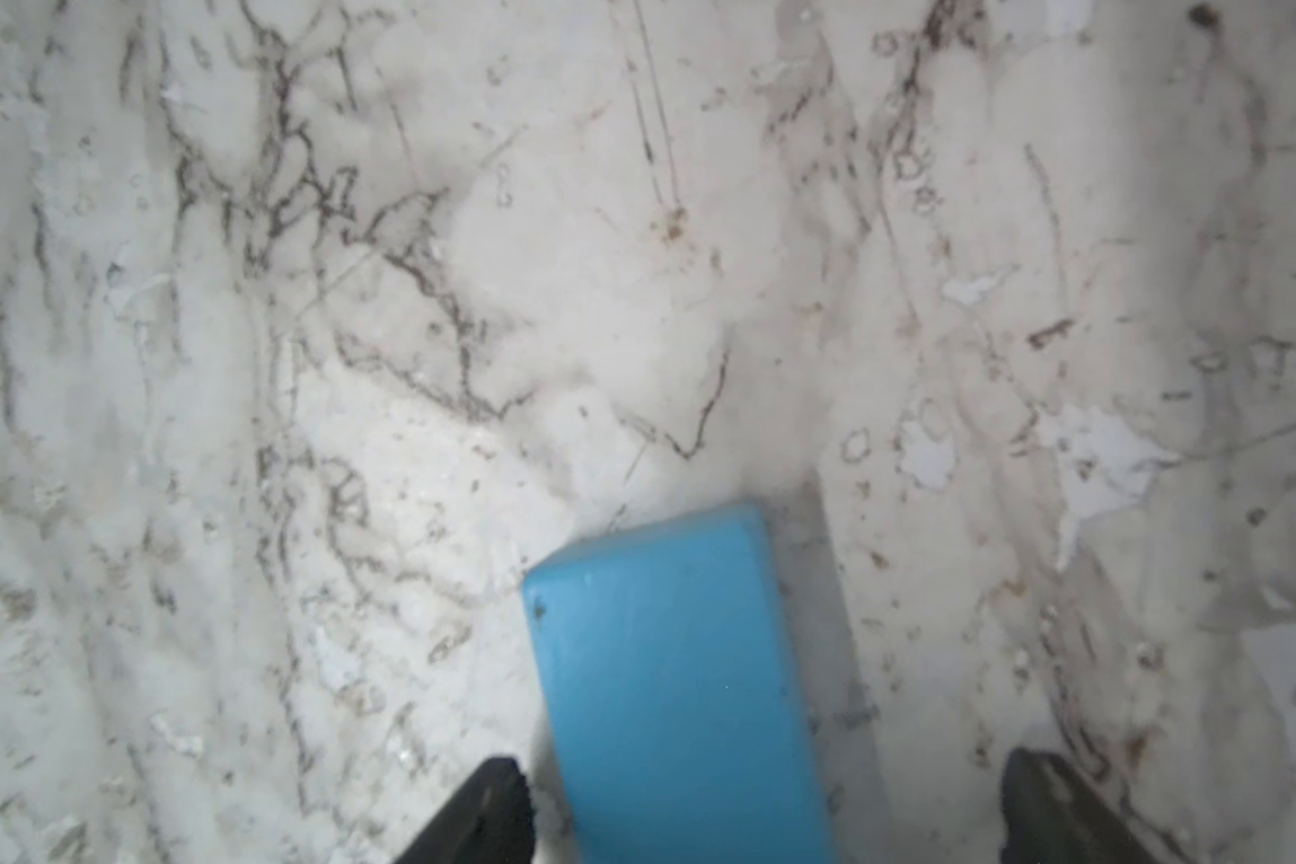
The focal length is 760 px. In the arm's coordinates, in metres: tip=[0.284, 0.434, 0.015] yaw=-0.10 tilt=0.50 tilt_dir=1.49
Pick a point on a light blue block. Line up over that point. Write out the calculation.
Light blue block: at (666, 663)
Going straight down, the gripper lands at: (754, 807)
Gap right in the picture ≈ -0.010 m
Gap up in the picture ≈ 0.020 m
Picture right, in the arm's axes = (cos(yaw), sin(yaw)) = (cos(-0.10), sin(-0.10)) = (0.995, -0.100)
Picture up, in the arm's axes = (-sin(yaw), cos(yaw)) = (0.100, 0.995)
Move = gap right · picture right + gap up · picture up = -0.010 · (0.995, -0.100) + 0.020 · (0.100, 0.995) = (-0.008, 0.021) m
Goal = tip + move = (0.284, 0.434) + (-0.008, 0.021) = (0.276, 0.455) m
Length of the move = √((-0.008)² + 0.021²) = 0.022 m
Lined up already (within 0.02 m)? 0.022 ≥ 0.02, so no
